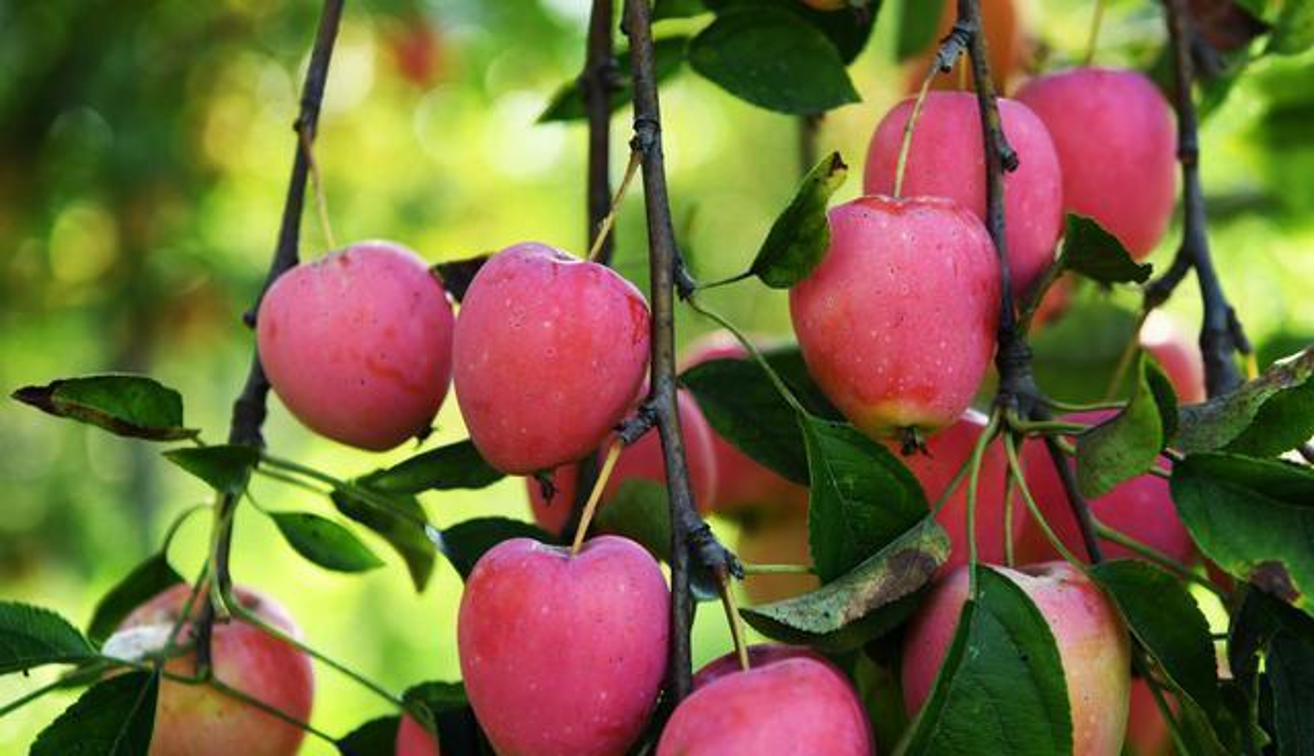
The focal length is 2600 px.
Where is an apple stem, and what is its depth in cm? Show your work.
Pixel: (596, 494)
Endpoints: (571, 555), (619, 440)
Span in the image = √((619 - 571)² + (555 - 440)²) = 125 px
Actual span ≈ 2.6 cm
Depth = focal length × actual span / span in the image = 2600 × 2.6 / 125 = 54.1 cm
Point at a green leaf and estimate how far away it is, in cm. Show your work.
Pixel: (859, 594)
Endpoints: (773, 637), (947, 549)
Span in the image = √((947 - 773)² + (637 - 549)²) = 195 px
Actual span ≈ 4.1 cm
Depth = focal length × actual span / span in the image = 2600 × 4.1 / 195 = 54.7 cm
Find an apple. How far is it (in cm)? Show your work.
Pixel: (900, 313)
Endpoints: (883, 436), (914, 198)
Span in the image = √((914 - 883)² + (436 - 198)²) = 240 px
Actual span ≈ 5.3 cm
Depth = focal length × actual span / span in the image = 2600 × 5.3 / 240 = 57.4 cm
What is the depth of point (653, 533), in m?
0.602
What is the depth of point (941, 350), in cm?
57.3
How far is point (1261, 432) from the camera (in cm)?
55.5
